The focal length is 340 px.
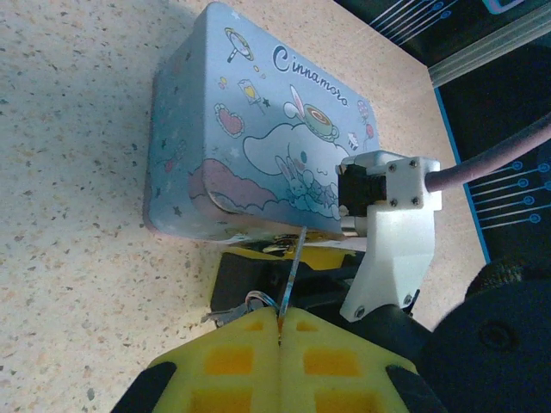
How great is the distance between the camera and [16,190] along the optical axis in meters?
0.168

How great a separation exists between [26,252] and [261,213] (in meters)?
0.118

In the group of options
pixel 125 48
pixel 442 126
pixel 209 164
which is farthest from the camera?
pixel 442 126

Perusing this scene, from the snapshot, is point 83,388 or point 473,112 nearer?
point 83,388

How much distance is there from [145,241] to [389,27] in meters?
0.595

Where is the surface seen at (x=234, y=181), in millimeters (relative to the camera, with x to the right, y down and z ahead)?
(-20, -12, 165)

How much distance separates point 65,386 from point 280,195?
0.466 feet

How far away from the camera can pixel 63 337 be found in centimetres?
16.5

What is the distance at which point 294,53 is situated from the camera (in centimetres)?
22.6

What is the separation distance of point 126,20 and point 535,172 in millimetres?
752

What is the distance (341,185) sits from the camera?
0.158 metres

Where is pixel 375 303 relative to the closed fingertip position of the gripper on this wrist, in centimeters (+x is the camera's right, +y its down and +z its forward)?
(4.5, 1.0, 6.0)

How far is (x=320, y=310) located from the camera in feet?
0.475

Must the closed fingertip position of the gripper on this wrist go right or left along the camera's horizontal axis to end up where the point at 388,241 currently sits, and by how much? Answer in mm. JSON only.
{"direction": "right", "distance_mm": 47}

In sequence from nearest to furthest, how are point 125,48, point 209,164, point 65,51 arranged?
point 209,164 < point 65,51 < point 125,48

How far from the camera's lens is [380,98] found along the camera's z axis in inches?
20.14

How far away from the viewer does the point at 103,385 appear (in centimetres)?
17.1

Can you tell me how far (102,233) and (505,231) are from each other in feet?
2.514

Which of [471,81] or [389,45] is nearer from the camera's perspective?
[389,45]

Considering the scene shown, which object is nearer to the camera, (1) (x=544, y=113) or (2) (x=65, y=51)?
(2) (x=65, y=51)

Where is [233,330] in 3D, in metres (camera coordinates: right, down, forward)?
(-0.010, 0.029, 0.077)

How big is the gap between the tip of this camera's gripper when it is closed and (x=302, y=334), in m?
0.019

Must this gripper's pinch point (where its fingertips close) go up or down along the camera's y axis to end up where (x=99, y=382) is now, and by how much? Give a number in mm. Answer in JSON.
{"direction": "down", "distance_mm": 56}

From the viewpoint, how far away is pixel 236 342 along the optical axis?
0.072 m

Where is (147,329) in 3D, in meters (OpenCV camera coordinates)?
(-0.074, 0.071, 0.193)

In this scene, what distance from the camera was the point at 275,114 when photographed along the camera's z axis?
199 mm
